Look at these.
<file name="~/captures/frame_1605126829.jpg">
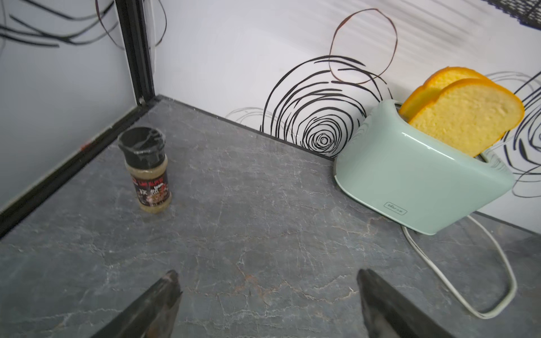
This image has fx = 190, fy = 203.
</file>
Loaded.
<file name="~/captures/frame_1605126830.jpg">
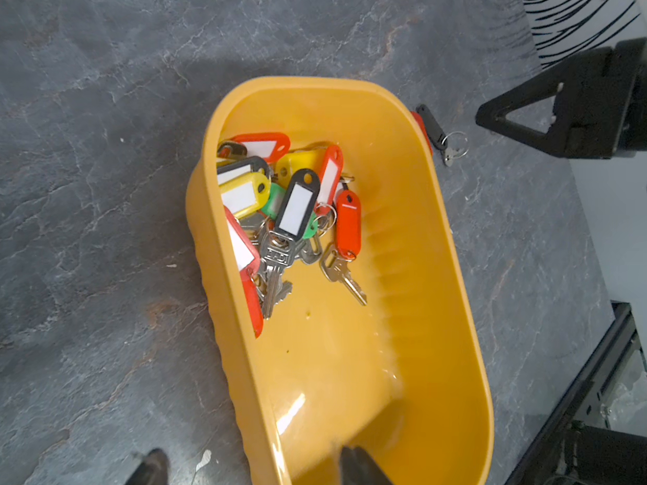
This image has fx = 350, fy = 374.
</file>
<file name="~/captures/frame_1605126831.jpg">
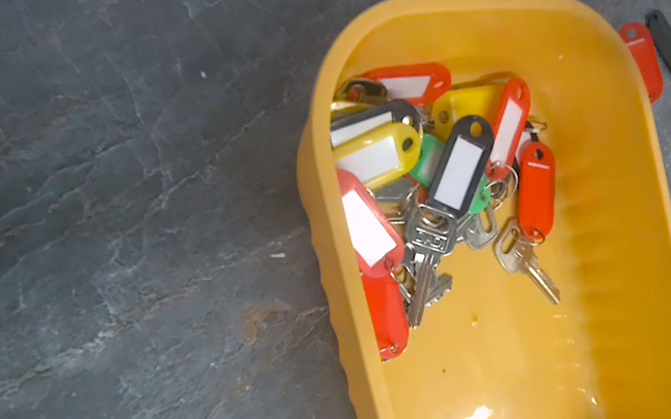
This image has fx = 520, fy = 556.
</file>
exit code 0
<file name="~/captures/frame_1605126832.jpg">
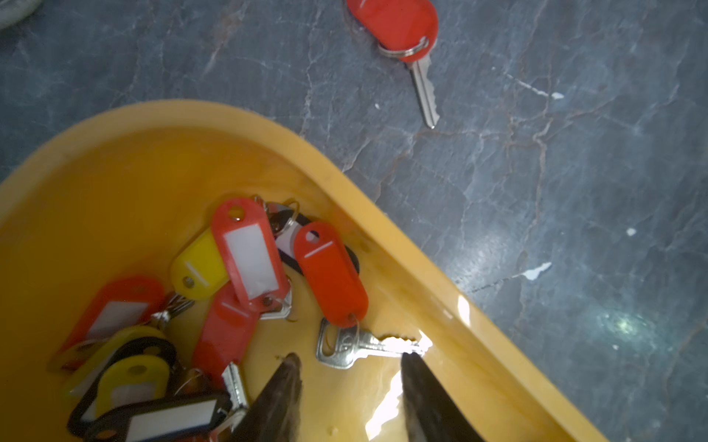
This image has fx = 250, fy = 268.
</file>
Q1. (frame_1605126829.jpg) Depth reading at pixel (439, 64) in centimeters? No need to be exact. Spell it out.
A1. Thirty-two centimetres.

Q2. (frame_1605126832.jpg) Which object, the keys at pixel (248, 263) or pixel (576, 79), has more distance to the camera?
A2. Pixel (576, 79).

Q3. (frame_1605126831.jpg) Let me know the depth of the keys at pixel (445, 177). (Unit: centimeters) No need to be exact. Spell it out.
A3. Twenty-three centimetres.

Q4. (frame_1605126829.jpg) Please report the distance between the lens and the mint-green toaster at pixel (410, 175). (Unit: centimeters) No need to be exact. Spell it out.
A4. Twenty-eight centimetres.

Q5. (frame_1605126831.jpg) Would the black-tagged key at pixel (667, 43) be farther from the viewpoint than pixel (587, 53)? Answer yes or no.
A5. Yes.

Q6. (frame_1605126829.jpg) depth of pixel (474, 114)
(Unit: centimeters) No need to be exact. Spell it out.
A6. Twenty-four centimetres.

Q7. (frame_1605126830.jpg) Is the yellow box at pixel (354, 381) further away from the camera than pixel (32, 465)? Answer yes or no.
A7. Yes.

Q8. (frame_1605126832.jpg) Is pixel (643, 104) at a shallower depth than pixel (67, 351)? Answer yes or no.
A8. No.

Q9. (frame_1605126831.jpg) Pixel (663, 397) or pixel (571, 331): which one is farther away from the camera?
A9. Pixel (571, 331).

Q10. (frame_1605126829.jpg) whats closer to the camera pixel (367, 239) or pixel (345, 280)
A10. Pixel (345, 280).

